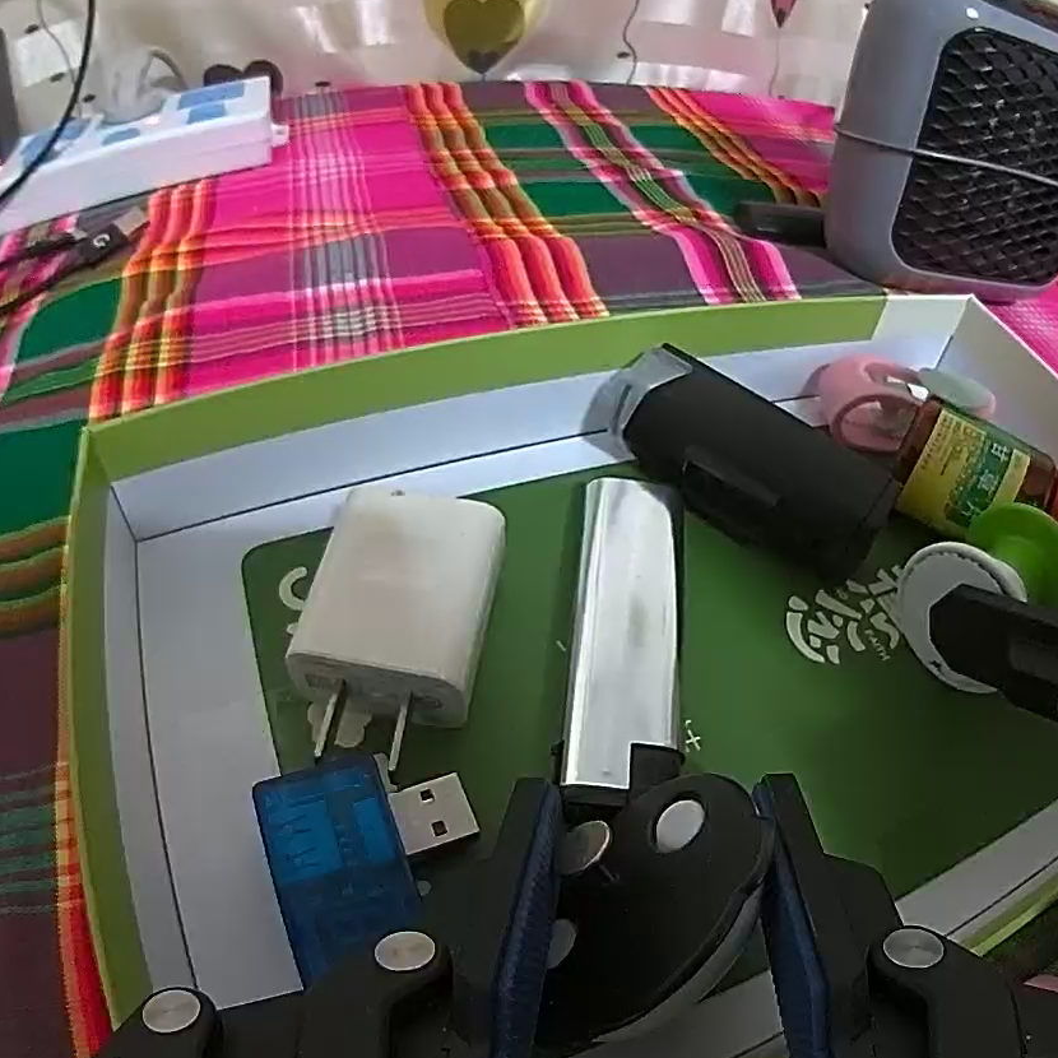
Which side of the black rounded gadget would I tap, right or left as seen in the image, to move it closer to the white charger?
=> right
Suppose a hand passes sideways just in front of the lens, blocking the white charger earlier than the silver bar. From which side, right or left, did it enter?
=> left
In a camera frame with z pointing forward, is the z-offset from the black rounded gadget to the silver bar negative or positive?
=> positive
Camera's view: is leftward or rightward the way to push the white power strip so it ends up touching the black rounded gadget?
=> rightward
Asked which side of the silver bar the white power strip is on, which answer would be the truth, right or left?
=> left
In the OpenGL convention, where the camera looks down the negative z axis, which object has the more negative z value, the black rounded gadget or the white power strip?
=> the white power strip
